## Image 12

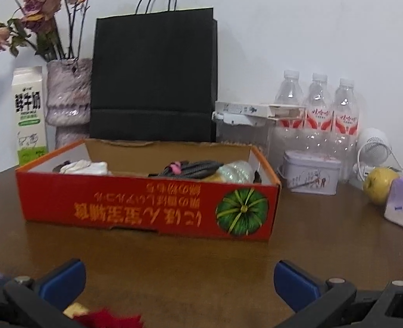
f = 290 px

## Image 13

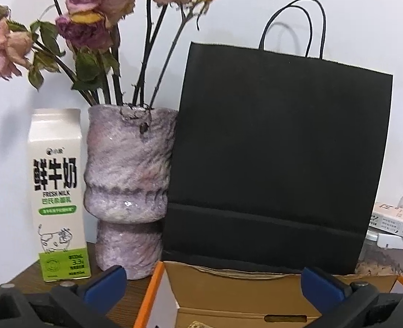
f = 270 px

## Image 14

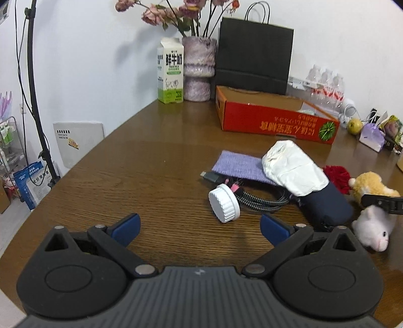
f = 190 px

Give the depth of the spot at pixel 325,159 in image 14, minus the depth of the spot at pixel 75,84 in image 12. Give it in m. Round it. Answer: -0.20
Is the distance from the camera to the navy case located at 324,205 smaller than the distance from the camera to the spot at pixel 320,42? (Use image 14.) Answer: Yep.
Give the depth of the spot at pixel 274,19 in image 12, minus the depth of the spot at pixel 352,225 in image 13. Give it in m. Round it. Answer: 0.28
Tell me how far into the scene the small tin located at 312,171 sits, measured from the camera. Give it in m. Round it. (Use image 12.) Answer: 0.50
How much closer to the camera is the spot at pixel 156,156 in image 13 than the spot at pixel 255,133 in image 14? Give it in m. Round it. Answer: 0.08
